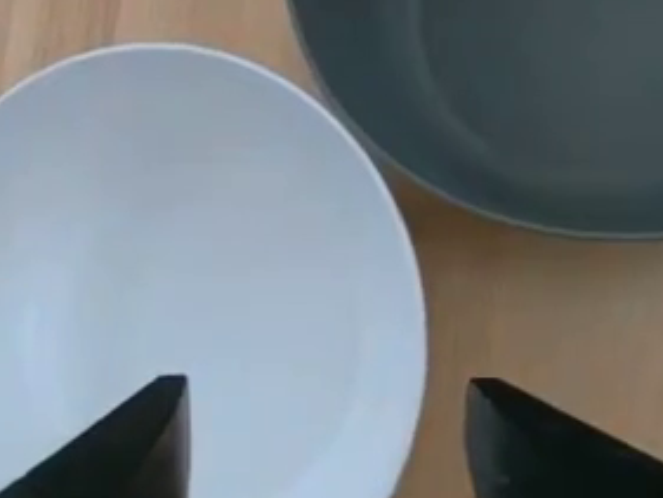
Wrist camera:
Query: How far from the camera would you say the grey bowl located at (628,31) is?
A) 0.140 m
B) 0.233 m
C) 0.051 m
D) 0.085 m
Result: B
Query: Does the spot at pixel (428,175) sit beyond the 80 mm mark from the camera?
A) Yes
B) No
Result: A
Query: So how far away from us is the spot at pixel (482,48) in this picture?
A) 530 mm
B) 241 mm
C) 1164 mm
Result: B
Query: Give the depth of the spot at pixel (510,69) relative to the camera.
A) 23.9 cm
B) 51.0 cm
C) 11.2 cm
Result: A
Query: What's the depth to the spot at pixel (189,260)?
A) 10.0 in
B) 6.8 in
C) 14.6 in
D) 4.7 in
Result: A
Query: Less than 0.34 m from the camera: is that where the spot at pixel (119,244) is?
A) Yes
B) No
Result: A
